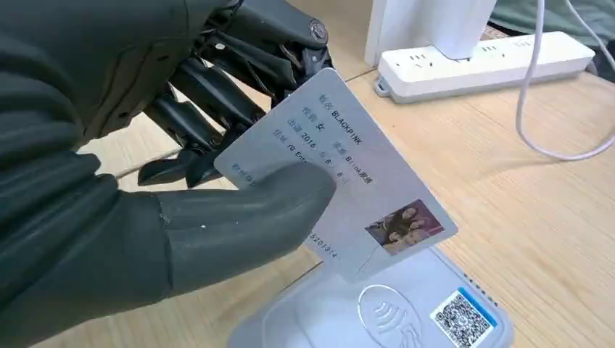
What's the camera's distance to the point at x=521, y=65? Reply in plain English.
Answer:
The depth is 368 millimeters.
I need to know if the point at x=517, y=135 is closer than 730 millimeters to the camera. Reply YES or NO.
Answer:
YES.
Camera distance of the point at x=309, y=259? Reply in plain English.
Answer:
It's 226 millimeters away.
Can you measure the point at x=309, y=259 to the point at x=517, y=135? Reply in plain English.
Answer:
About 252 millimeters apart.
